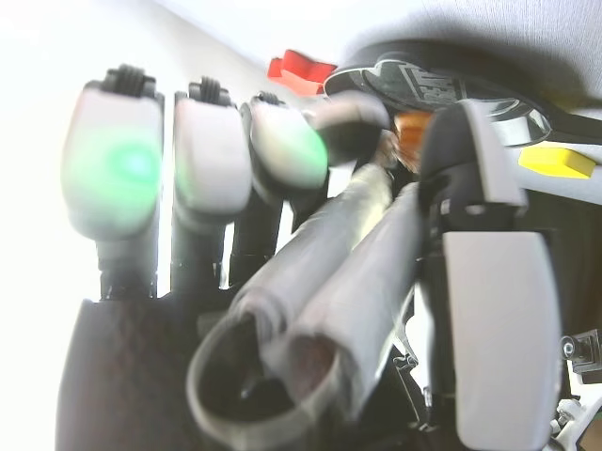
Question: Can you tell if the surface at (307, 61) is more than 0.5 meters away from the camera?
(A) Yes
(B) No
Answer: (B)

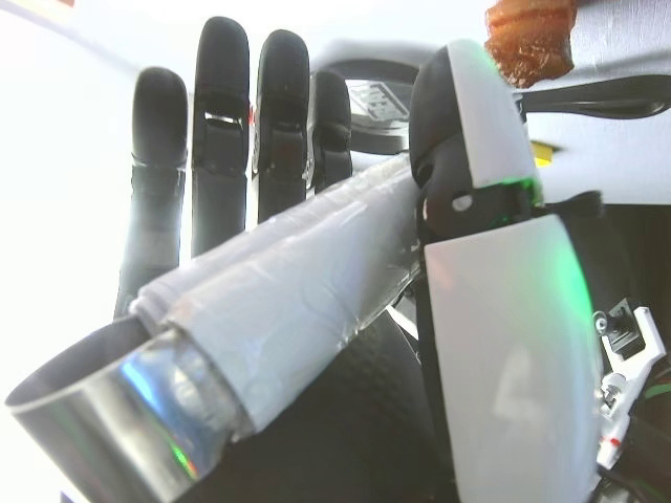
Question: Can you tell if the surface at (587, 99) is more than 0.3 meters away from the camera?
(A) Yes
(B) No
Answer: (B)

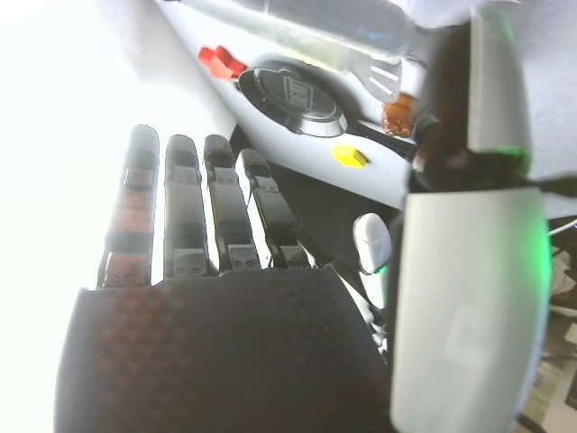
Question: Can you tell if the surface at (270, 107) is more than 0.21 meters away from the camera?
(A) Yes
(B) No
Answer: (A)

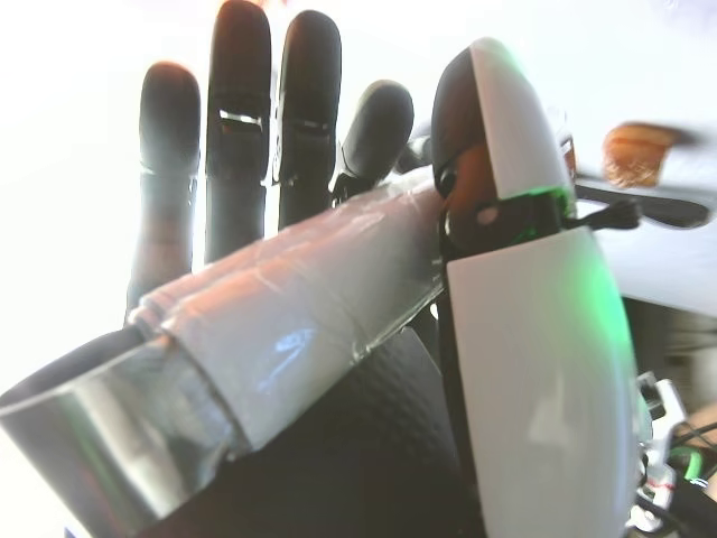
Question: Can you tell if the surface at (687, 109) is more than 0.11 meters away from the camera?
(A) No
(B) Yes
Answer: (B)

